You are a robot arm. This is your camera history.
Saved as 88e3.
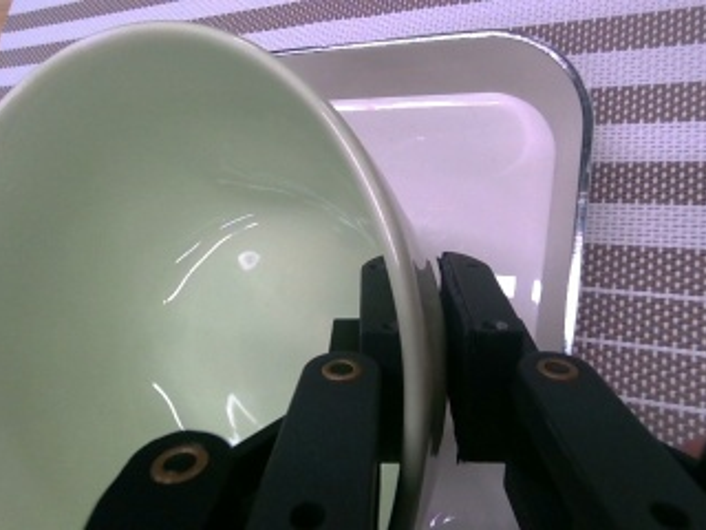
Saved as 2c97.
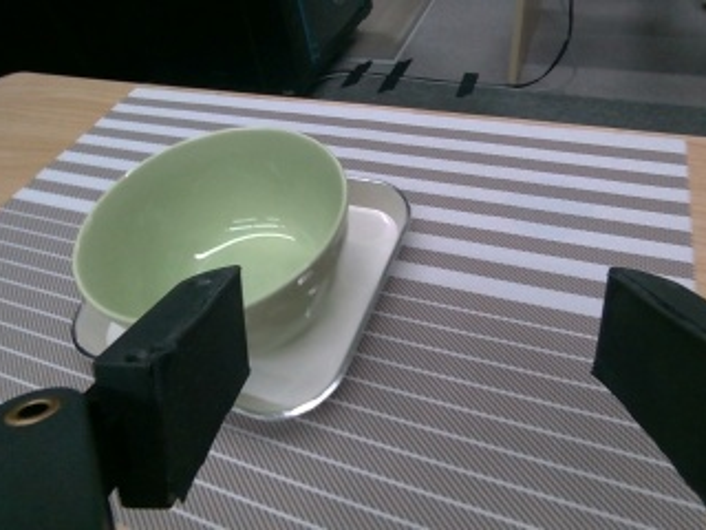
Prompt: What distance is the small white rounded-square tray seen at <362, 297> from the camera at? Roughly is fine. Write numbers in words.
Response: two hundred forty-eight millimetres

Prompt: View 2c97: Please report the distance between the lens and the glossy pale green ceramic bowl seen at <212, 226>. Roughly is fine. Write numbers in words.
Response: two hundred seventy-six millimetres

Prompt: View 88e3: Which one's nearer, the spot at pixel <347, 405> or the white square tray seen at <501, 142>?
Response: the spot at pixel <347, 405>

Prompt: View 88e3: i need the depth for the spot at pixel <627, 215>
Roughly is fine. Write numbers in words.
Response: one hundred sixteen millimetres

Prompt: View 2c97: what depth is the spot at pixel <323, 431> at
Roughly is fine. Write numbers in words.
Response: two hundred twelve millimetres

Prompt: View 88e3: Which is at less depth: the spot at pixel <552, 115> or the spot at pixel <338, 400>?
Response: the spot at pixel <338, 400>

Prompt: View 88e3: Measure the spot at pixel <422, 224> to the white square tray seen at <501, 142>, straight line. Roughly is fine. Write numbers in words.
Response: thirty-one millimetres

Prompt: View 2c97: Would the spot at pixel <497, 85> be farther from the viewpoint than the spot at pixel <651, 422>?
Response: yep

